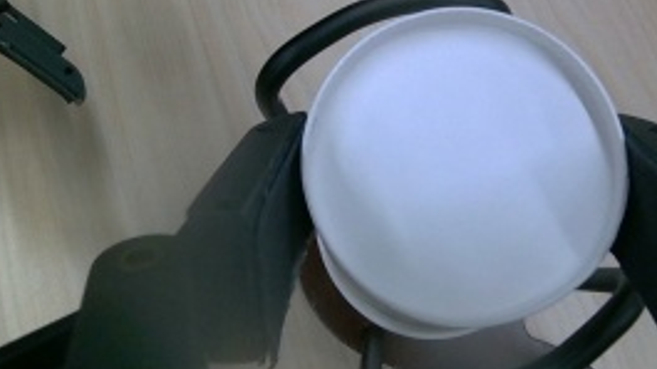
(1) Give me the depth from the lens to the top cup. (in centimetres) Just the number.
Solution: 8.5
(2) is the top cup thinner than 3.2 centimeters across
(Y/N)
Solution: N
